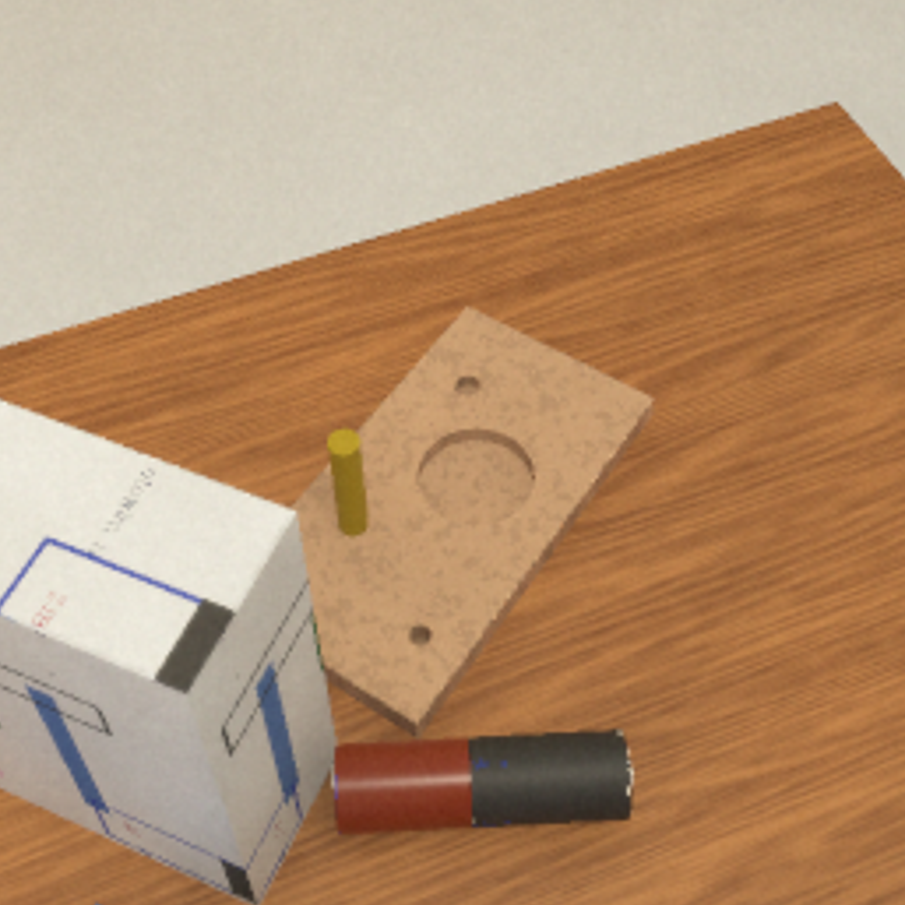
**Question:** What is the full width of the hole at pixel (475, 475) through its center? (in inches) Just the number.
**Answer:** 1.3

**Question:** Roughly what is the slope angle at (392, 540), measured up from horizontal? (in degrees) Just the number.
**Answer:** 0

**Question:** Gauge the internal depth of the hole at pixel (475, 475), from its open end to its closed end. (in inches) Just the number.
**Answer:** 0.2

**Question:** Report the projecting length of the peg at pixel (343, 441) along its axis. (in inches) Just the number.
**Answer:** 1.5

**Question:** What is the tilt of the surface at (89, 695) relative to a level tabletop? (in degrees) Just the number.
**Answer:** 90

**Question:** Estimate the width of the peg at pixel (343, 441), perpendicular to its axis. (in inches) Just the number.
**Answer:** 0.3

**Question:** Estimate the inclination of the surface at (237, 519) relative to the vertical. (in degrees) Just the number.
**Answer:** 90

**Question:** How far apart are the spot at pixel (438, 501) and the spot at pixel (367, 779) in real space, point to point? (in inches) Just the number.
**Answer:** 3.6

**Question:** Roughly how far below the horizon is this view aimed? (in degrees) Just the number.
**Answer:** 55

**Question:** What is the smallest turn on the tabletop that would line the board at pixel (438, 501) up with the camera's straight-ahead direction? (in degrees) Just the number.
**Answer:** 35

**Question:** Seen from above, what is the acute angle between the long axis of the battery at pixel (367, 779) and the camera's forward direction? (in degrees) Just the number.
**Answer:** 88

